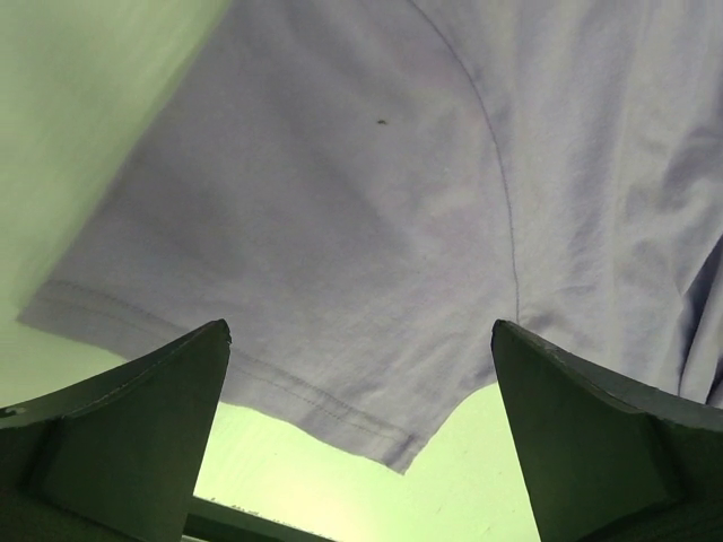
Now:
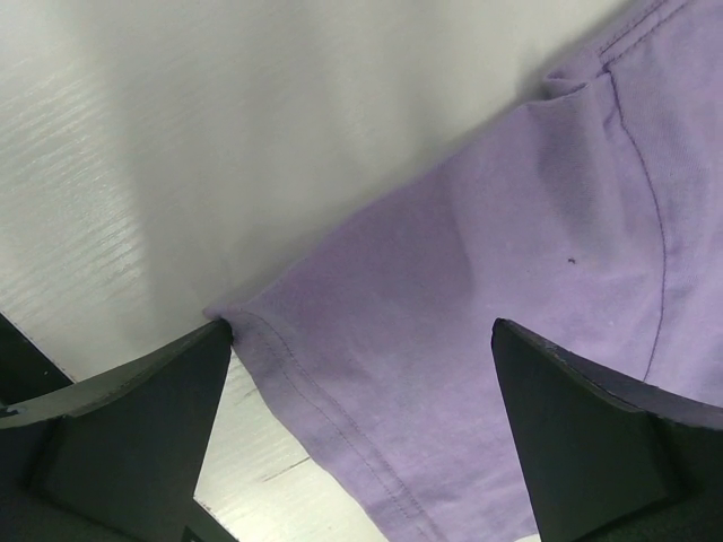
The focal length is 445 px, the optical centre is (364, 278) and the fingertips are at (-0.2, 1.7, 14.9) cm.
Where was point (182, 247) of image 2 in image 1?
out of view
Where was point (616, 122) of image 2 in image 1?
out of view
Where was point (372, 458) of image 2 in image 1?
[278, 378]
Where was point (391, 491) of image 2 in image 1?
[313, 401]
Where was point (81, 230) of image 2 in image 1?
out of view
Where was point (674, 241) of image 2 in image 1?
[473, 65]
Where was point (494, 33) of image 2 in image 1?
out of view
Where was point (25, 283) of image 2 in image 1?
out of view
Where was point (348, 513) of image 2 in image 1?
[282, 435]
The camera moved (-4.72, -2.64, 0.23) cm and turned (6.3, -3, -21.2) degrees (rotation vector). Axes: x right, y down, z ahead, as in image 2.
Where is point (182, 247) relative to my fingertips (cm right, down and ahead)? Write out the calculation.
Match in image 1: out of view, so can't triangulate
Depth by eye: about 13.8 cm
Right of the camera = (x - centre x) * depth / focal length = (182 - 364) * 13.8 / 445 = -5.6 cm
Down from the camera = (y - centre y) * depth / focal length = (247 - 278) * 13.8 / 445 = -1.0 cm
Offset = (right, down, depth) - fingertips = (-5.6, -1.0, 13.8) - (-0.2, 1.7, 14.9) = (-5.4, -2.7, -1.1) cm
Between the fingers? no
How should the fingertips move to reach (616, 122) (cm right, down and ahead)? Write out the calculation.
Match in image 1: out of view, so can't triangulate
Depth by eye: about 15.2 cm
Right of the camera = (x - centre x) * depth / focal length = (616 - 364) * 15.2 / 445 = 8.6 cm
Down from the camera = (y - centre y) * depth / focal length = (122 - 278) * 15.2 / 445 = -5.3 cm
Offset = (right, down, depth) - fingertips = (8.6, -5.3, 15.2) - (-0.2, 1.7, 14.9) = (8.8, -7.0, 0.3) cm
Between the fingers? no
